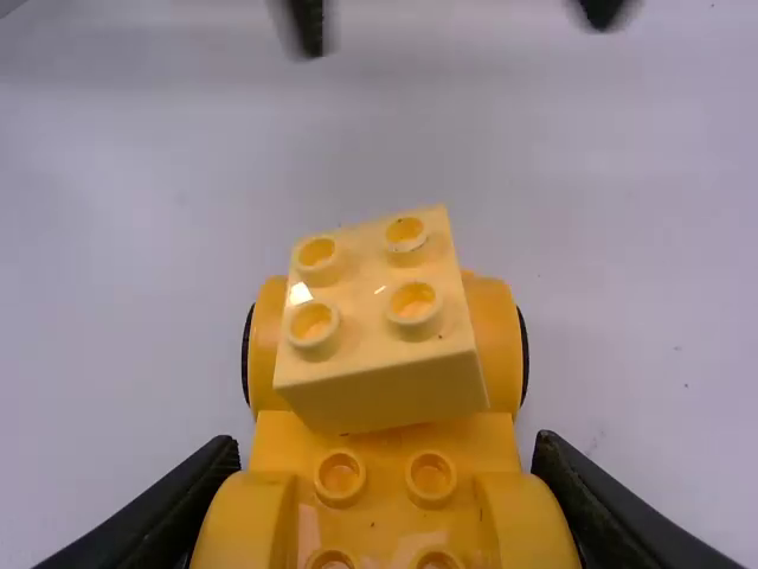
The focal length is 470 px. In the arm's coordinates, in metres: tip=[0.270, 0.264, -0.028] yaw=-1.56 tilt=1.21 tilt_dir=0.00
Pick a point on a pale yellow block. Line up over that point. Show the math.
Pale yellow block: pixel (370, 360)
Where the gripper would land: (383, 460)
Error right in the image ~ -0.002 m
Error up in the image ~ 0.001 m
Image right, in the arm's axes = (cos(yaw), sin(yaw)) = (cos(-1.56), sin(-1.56)) = (0.011, -1.000)
Image up, in the arm's axes = (-sin(yaw), cos(yaw)) = (1.000, 0.011)
Move = error right * image right + error up * image up = -0.002 * (0.011, -1.000) + 0.001 * (1.000, 0.011) = (0.001, 0.002) m
Target = tip + move = (0.270, 0.264) + (0.001, 0.002) = (0.271, 0.266) m
Length of the move = sqrt(0.001**2 + 0.002**2) = 0.002 m
Lined up before the move (within 0.02 m)? 0.002 < 0.02, so yes
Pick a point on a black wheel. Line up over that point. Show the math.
Black wheel: pixel (245, 343)
Where the gripper would land: (383, 460)
Error right in the image ~ -0.029 m
Error up in the image ~ 0.020 m
Image right, in the arm's axes = (cos(yaw), sin(yaw)) = (cos(-1.56), sin(-1.56)) = (0.011, -1.000)
Image up, in the arm's axes = (-sin(yaw), cos(yaw)) = (1.000, 0.011)
Move = error right * image right + error up * image up = -0.029 * (0.011, -1.000) + 0.020 * (1.000, 0.011) = (0.020, 0.029) m
Target = tip + move = (0.270, 0.264) + (0.020, 0.029) = (0.290, 0.293) m
Length of the move = sqrt(0.020**2 + 0.029**2) = 0.035 m
Lined up before the move (within 0.02 m)? 0.035 >= 0.02, so no
